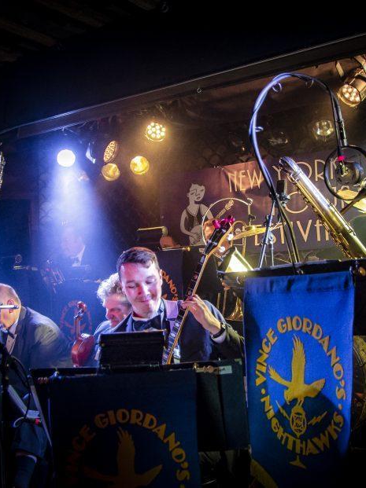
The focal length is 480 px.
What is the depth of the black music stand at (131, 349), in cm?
255.9
